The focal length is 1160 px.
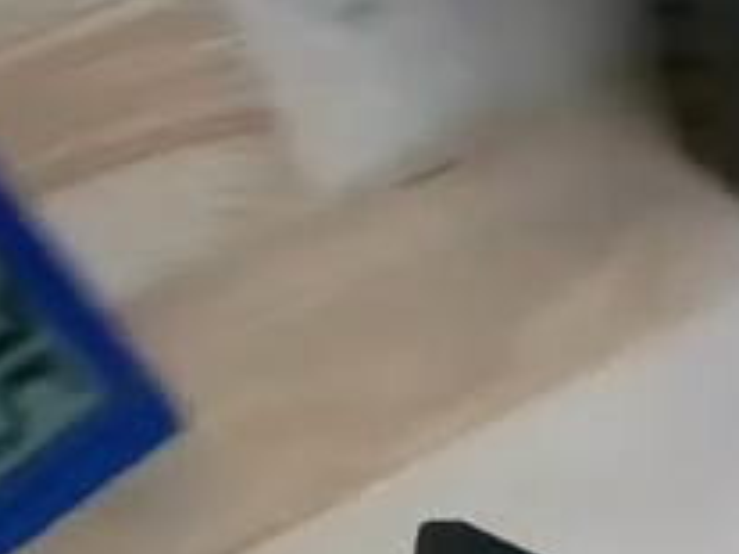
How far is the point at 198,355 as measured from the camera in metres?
0.160

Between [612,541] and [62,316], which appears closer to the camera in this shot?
[62,316]

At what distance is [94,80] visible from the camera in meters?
0.146

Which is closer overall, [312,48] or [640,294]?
[312,48]

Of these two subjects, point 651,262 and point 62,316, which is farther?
point 651,262

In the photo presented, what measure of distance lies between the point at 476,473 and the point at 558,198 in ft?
0.137

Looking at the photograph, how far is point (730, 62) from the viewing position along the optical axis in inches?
5.80

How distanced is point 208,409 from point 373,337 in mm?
25

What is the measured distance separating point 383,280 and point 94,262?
0.134ft

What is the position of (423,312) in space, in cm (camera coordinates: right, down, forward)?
(0.7, 0.5, 17.0)

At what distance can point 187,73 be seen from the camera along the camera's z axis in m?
0.150

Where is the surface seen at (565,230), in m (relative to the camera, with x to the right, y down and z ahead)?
(0.026, -0.006, 0.175)

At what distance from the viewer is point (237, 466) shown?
0.166 meters

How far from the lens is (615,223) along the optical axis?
0.581ft

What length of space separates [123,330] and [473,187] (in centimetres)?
5.2

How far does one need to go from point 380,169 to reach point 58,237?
4.4 centimetres

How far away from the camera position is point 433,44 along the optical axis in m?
0.161

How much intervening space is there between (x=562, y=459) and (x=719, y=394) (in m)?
0.026

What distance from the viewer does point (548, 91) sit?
0.168 meters

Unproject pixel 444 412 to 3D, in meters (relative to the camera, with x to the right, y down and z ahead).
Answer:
(0.010, 0.020, 0.175)

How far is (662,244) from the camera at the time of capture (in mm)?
180
